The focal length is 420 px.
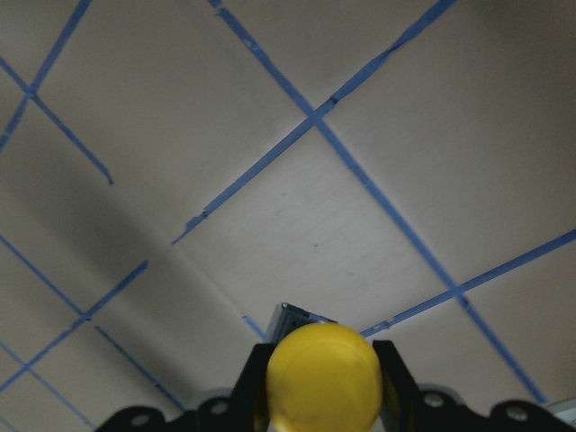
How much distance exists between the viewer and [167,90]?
43.9 cm

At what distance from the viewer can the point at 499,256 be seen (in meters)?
0.424

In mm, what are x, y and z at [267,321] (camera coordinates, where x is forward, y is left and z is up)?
(553, 29, -140)

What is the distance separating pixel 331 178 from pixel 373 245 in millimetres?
89

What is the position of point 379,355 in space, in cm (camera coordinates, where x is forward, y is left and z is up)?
(14.4, -3.1, -4.8)

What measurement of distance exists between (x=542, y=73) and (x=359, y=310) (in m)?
0.307

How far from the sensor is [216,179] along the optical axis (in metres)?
0.473

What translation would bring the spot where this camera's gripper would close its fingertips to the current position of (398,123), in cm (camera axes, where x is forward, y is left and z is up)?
(23.1, -8.9, 14.4)

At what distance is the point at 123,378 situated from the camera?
27.82 inches

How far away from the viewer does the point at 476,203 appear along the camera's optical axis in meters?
0.406

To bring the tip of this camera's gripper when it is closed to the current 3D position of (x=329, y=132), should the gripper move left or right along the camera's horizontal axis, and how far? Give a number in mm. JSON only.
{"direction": "right", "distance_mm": 28}

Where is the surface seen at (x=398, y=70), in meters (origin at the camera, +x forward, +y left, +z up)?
(0.370, -0.096, 0.128)

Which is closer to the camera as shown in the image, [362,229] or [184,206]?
[362,229]

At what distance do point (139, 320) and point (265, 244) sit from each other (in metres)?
0.264

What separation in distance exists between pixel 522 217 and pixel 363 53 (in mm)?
216

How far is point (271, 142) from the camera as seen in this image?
1.426ft

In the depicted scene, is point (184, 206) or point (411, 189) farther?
point (184, 206)

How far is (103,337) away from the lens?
669 millimetres

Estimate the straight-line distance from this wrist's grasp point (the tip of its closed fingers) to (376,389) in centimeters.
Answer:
2.9

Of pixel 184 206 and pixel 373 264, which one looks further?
pixel 184 206

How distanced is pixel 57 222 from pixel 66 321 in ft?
0.641

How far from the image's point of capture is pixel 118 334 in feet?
2.151

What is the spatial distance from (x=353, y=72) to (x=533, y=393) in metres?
0.426

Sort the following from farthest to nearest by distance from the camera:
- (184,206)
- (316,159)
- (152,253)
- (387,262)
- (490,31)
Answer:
1. (152,253)
2. (184,206)
3. (387,262)
4. (316,159)
5. (490,31)

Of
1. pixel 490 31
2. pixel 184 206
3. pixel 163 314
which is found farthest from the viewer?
pixel 163 314

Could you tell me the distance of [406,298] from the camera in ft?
1.569

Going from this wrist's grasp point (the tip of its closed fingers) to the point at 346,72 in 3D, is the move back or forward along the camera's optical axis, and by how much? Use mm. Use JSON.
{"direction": "forward", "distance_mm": 222}
